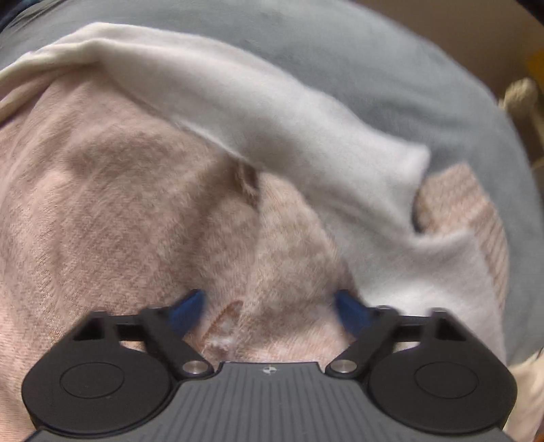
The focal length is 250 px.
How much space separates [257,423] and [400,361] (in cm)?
4.2

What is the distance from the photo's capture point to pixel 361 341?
2.88 inches

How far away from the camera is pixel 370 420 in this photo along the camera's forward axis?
0.04 m

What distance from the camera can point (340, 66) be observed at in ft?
0.84

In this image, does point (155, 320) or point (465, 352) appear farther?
point (155, 320)

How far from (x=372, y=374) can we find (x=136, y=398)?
0.06m

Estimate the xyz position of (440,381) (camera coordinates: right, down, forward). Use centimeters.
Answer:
(4.3, 3.6, 4.5)

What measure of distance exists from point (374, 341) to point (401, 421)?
0.04m

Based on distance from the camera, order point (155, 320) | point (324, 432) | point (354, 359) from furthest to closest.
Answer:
point (155, 320) → point (354, 359) → point (324, 432)

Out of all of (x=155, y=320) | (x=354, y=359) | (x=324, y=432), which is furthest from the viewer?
(x=155, y=320)

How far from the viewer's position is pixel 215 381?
5.4 centimetres

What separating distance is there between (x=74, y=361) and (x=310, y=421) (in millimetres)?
64

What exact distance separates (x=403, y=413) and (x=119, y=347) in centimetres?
7.6

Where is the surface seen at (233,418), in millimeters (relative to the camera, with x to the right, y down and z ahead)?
(-7, 37, 42)

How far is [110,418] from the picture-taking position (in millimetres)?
35

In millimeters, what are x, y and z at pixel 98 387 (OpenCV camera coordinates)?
(-41, 36, 43)

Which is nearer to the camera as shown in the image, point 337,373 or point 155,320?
point 337,373

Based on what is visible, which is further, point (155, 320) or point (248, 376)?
point (155, 320)

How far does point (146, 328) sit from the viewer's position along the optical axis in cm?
7.9

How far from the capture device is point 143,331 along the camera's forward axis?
0.262ft

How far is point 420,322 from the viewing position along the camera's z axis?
0.08m

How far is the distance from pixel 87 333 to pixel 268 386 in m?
0.07

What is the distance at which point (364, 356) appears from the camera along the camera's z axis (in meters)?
0.06
